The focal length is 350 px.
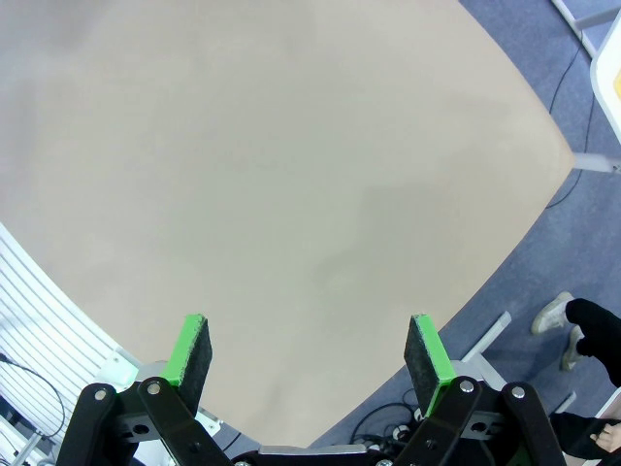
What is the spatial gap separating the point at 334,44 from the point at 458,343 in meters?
1.447

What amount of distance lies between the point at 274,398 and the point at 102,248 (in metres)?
0.286

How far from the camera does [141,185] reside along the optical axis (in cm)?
35.7

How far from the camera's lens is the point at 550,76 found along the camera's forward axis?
1.191 metres

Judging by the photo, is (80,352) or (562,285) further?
(562,285)

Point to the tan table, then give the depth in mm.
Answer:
(292, 175), 369 mm

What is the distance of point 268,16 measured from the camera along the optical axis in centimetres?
32.9

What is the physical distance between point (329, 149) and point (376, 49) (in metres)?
0.128

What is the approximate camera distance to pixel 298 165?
0.367 metres

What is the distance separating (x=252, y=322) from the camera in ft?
1.318

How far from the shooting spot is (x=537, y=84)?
119.6 cm

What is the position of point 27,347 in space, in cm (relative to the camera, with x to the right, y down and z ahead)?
(-57.9, 21.9, 53.0)

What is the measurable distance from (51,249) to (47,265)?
0.085ft

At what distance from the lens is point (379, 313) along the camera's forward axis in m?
0.412

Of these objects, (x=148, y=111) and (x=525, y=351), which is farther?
(x=525, y=351)

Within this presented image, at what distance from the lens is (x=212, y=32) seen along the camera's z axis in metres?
0.327

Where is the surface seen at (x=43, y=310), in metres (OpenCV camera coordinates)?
(-0.495, 0.129, 0.509)
